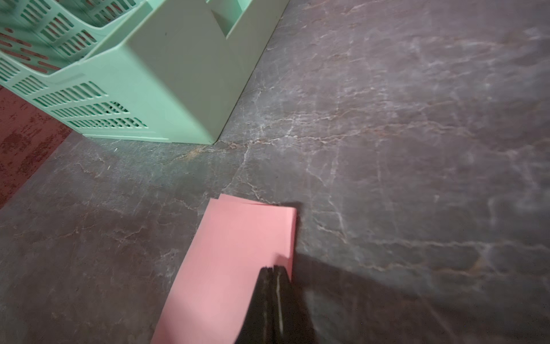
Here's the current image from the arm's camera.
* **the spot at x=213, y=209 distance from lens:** 13.9 cm.
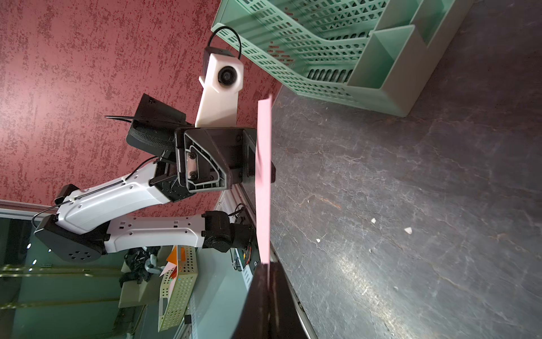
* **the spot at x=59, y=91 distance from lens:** 50.7 cm.
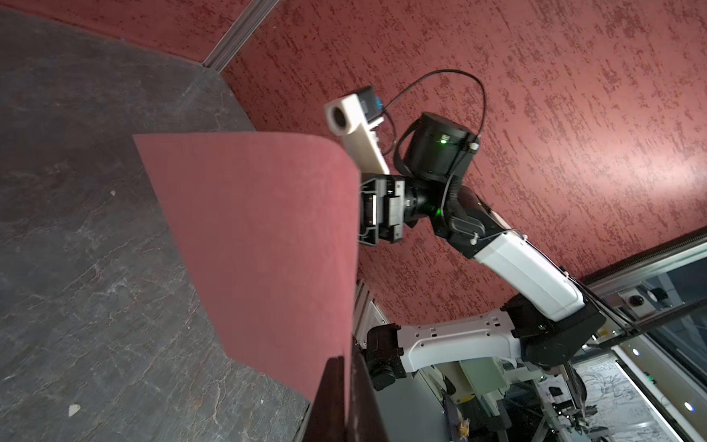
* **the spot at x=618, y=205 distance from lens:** 64.9 cm.
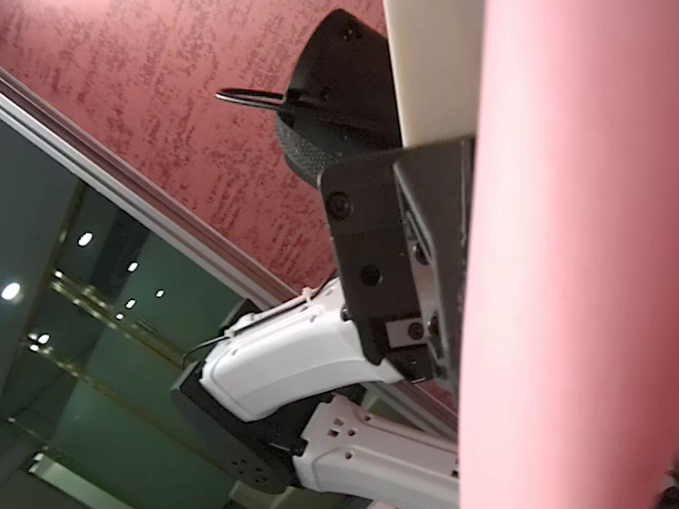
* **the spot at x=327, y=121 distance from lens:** 25.5 cm.
